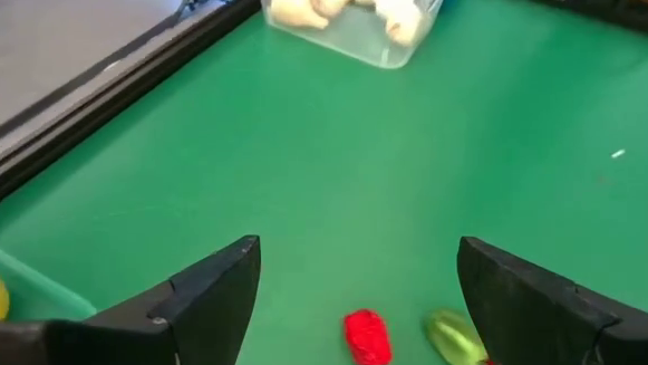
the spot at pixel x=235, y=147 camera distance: 315 millimetres
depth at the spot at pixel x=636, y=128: 352 millimetres
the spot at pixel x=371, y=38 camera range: 374 millimetres
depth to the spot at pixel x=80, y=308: 225 millimetres
